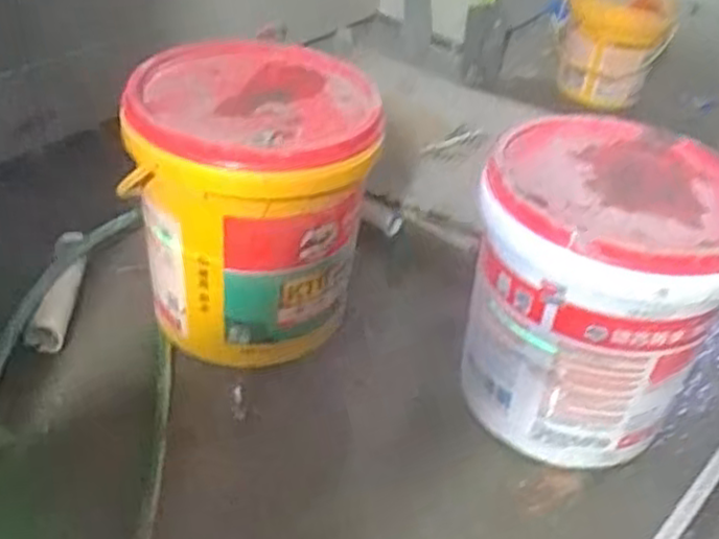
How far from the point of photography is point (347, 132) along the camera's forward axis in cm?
88.7

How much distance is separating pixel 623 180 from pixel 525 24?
1.44m

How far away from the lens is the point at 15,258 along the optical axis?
1565 millimetres

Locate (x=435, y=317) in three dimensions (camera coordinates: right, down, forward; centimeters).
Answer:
(11.3, 7.1, 111.1)

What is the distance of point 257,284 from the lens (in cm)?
94.3

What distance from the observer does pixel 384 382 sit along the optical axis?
41.56 inches

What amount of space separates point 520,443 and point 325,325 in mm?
311

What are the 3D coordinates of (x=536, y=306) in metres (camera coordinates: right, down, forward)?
(0.196, 0.041, 0.824)

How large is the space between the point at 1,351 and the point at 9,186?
533 mm

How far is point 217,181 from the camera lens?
83.2 centimetres

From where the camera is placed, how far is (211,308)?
3.203 ft

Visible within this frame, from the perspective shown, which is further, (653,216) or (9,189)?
(9,189)

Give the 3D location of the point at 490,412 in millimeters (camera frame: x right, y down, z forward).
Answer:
(168, 183, 959)

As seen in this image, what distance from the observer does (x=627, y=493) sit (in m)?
0.92

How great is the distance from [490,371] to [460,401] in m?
0.09

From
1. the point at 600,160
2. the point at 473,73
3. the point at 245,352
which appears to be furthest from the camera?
the point at 473,73

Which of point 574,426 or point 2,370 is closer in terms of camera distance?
point 574,426

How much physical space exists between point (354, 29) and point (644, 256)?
5.100 ft

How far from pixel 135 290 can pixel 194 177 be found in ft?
1.14

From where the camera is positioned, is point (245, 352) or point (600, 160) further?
point (245, 352)

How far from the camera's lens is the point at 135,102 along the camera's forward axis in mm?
875

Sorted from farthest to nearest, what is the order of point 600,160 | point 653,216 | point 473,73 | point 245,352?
point 473,73
point 245,352
point 600,160
point 653,216

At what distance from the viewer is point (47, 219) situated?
150.1 cm
